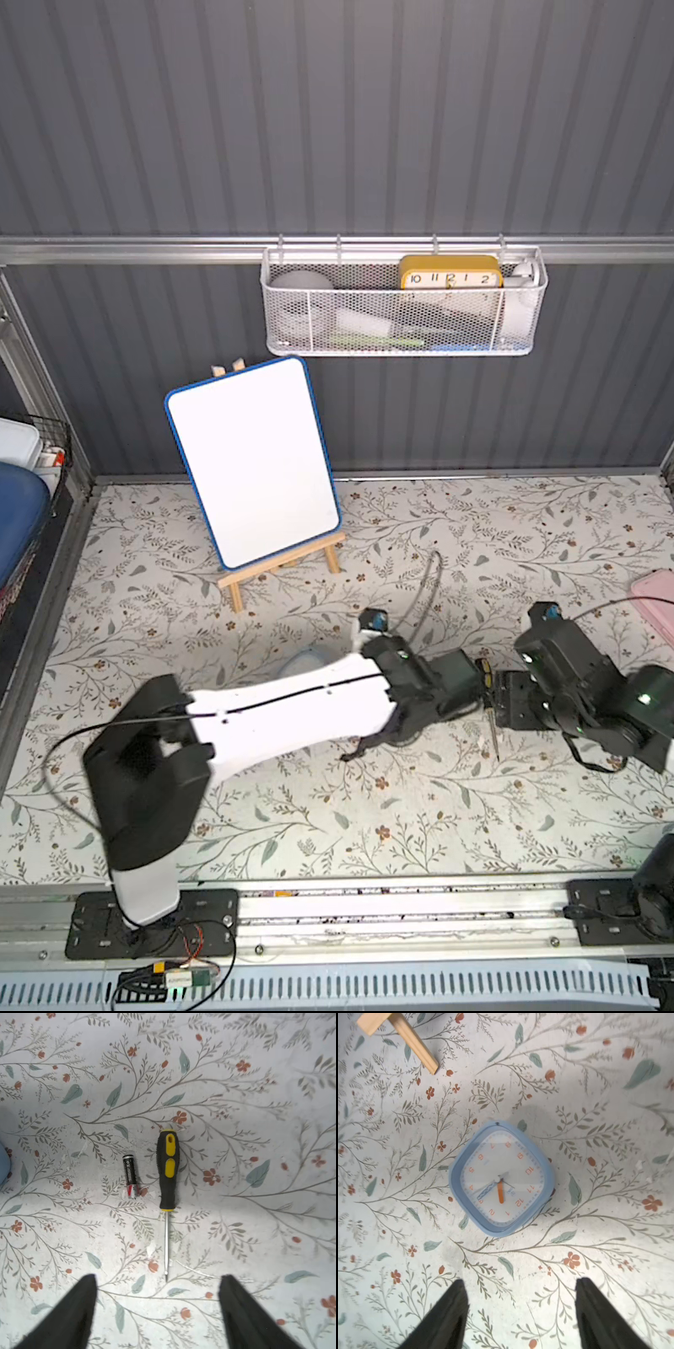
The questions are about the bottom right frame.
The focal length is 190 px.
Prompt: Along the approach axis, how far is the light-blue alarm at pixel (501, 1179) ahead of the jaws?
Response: 12.5 centimeters.

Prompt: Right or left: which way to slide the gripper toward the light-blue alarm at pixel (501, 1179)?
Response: Left.

